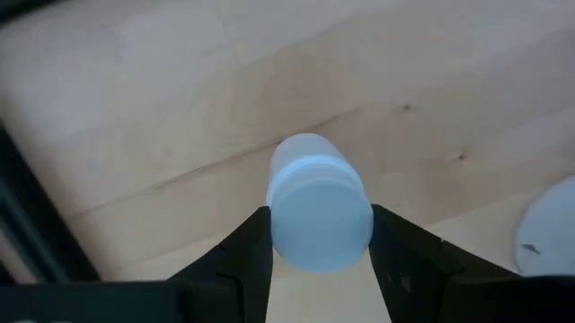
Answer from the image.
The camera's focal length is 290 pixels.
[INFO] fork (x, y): no fork visible
[INFO] distance from camera to the white pill bottle: 9.5 centimeters
